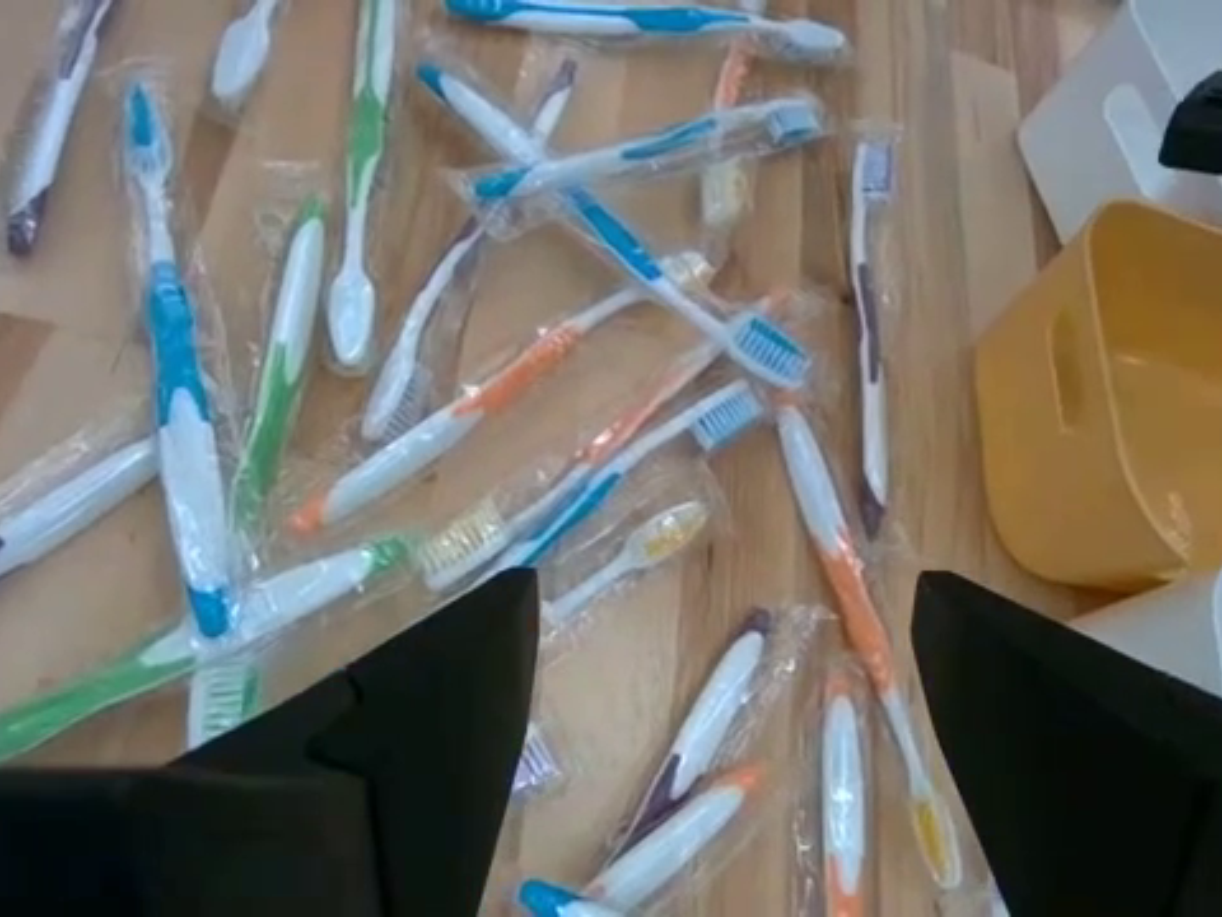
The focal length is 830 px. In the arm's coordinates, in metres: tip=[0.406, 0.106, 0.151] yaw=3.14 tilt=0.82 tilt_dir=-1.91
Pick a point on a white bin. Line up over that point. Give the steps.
White bin: at (1126, 92)
Where the gripper would land: (508, 719)
Offset right in the picture ~ 0.250 m
Offset up in the picture ~ 0.272 m
Picture right, in the arm's axes = (cos(yaw), sin(yaw)) = (cos(3.14), sin(3.14)) = (-1.000, 0.002)
Picture up, in the arm's axes = (-sin(yaw), cos(yaw)) = (-0.002, -1.000)
Move = offset right * picture right + offset up * picture up = 0.250 * (-1.000, 0.002) + 0.272 * (-0.002, -1.000) = (-0.251, -0.272) m
New position = tip + move = (0.406, 0.106) + (-0.251, -0.272) = (0.155, -0.166) m
Length of the move = sqrt((-0.251)**2 + (-0.272)**2) = 0.370 m
Lined up before the move (within 0.02 m)? 0.370 >= 0.02, so no
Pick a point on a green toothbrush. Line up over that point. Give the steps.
Green toothbrush: at (306, 587)
Where the gripper would land: (508, 719)
Offset right in the picture ~ -0.061 m
Offset up in the picture ~ 0.031 m
Picture right, in the arm's axes = (cos(yaw), sin(yaw)) = (cos(3.14), sin(3.14)) = (-1.000, 0.002)
Picture up, in the arm's axes = (-sin(yaw), cos(yaw)) = (-0.002, -1.000)
Move = offset right * picture right + offset up * picture up = -0.061 * (-1.000, 0.002) + 0.031 * (-0.002, -1.000) = (0.061, -0.031) m
New position = tip + move = (0.406, 0.106) + (0.061, -0.031) = (0.467, 0.075) m
Length of the move = sqrt(0.061**2 + (-0.031)**2) = 0.068 m
Lined up before the move (within 0.02 m)? 0.068 >= 0.02, so no
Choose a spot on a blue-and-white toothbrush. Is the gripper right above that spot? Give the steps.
Blue-and-white toothbrush: at (187, 449)
Where the gripper would land: (508, 719)
Offset right in the picture ~ -0.097 m
Offset up in the picture ~ 0.066 m
Picture right, in the arm's axes = (cos(yaw), sin(yaw)) = (cos(3.14), sin(3.14)) = (-1.000, 0.002)
Picture up, in the arm's axes = (-sin(yaw), cos(yaw)) = (-0.002, -1.000)
Move = offset right * picture right + offset up * picture up = -0.097 * (-1.000, 0.002) + 0.066 * (-0.002, -1.000) = (0.097, -0.066) m
New position = tip + move = (0.406, 0.106) + (0.097, -0.066) = (0.503, 0.040) m
Length of the move = sqrt(0.097**2 + (-0.066)**2) = 0.117 m
Lined up (within 0.02 m)? 0.117 >= 0.02, so no
